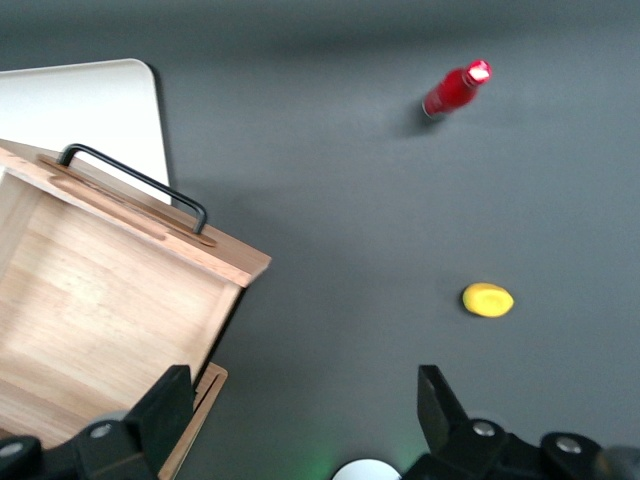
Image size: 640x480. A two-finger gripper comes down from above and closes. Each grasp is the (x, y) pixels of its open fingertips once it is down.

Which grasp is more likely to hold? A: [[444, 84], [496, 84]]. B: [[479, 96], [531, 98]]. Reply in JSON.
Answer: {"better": "A", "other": "finger_hits_object"}

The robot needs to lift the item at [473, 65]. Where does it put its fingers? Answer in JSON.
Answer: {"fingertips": [[455, 62], [479, 97]]}

